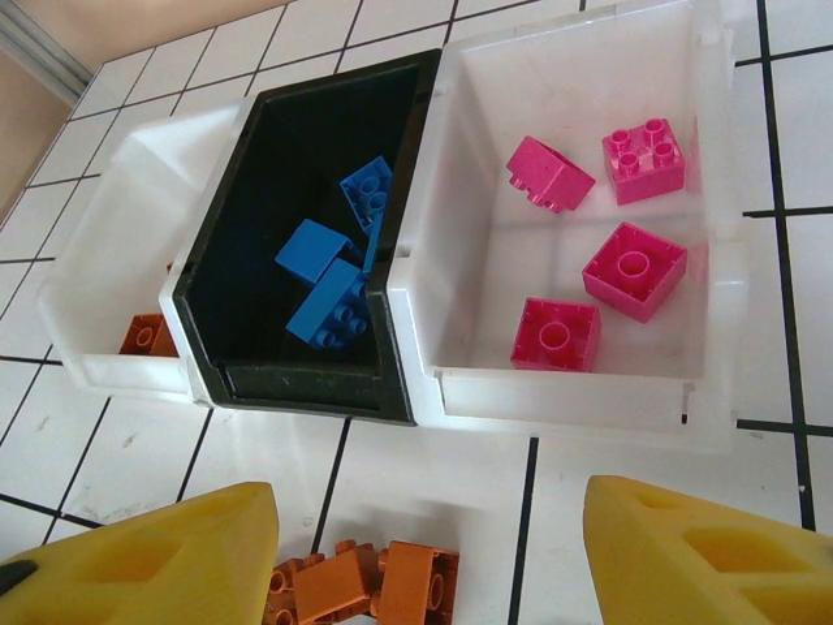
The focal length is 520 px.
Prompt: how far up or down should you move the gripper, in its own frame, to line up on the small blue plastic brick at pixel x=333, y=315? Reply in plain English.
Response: It's 1.9 inches down in the gripper's frame.

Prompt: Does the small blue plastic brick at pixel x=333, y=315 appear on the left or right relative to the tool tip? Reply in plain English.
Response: Left.

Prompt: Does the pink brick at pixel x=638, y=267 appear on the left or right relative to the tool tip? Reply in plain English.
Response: Right, as far as I can tell.

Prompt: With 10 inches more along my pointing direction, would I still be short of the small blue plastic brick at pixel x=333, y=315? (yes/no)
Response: No

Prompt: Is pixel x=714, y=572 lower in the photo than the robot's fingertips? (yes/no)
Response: Yes.

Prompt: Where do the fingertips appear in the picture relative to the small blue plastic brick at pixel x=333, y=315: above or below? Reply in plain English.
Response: The fingertips appear below the small blue plastic brick at pixel x=333, y=315 in the picture.

